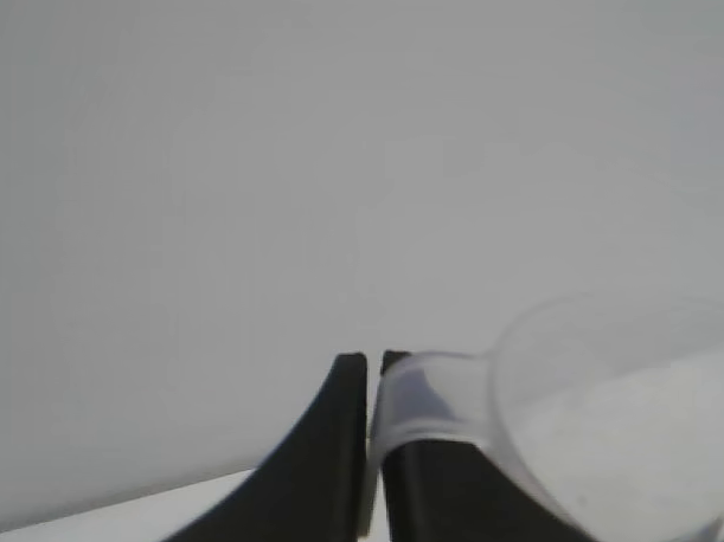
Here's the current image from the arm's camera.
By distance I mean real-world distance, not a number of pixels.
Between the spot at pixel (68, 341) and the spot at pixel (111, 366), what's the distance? Around 1.3 inches, point to point.
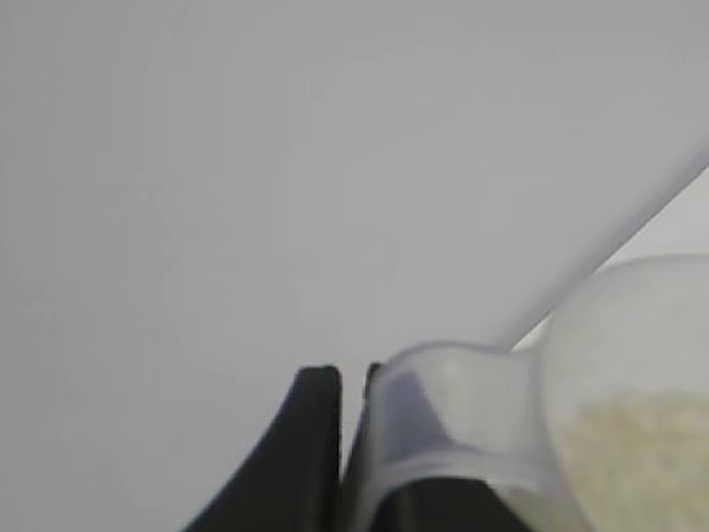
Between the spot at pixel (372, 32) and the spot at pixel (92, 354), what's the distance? Around 7.9 inches, point to point.
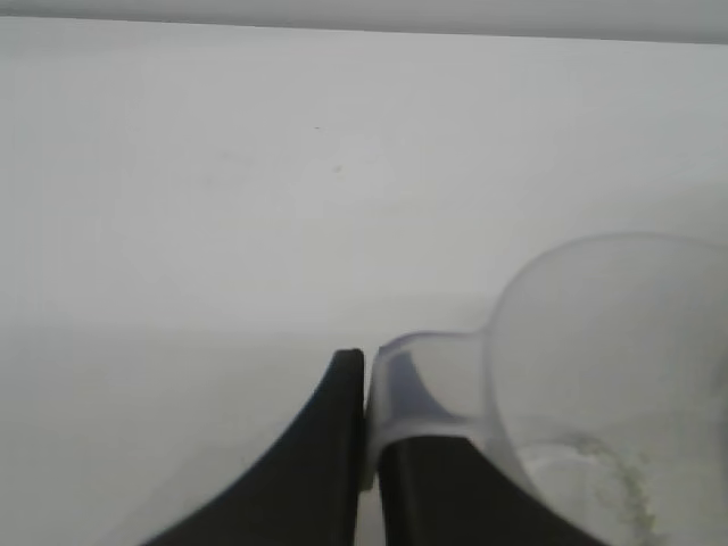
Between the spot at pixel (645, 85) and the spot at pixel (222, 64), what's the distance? Around 9.0 inches, point to point.
